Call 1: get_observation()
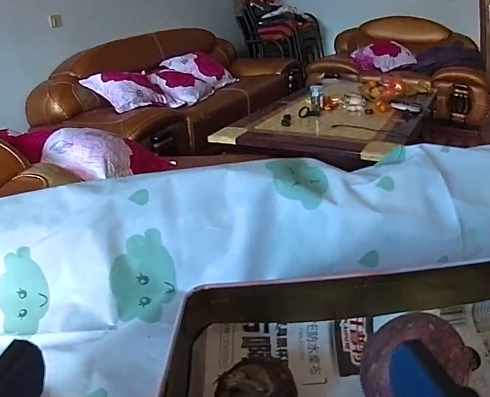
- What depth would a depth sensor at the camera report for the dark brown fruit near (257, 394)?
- around 169 millimeters
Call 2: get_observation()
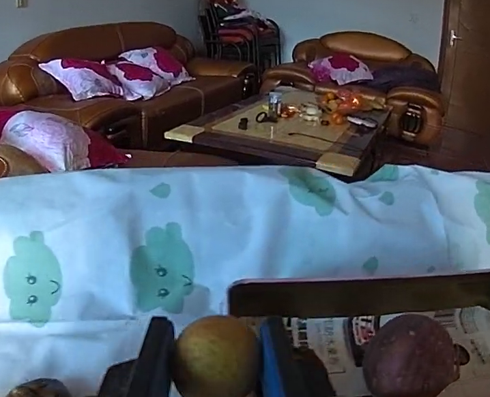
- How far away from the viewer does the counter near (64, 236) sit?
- around 261 millimeters
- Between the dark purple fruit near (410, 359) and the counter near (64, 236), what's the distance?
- around 223 millimeters
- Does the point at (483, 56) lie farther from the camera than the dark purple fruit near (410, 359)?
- yes
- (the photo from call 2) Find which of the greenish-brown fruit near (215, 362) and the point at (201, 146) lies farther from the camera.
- the point at (201, 146)
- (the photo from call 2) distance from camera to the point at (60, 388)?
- around 177 millimeters
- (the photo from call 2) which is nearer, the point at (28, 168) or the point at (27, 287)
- the point at (27, 287)
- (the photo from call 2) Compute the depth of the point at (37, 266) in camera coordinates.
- around 255 millimeters
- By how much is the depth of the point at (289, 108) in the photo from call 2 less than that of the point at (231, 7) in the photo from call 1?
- 2164 millimeters
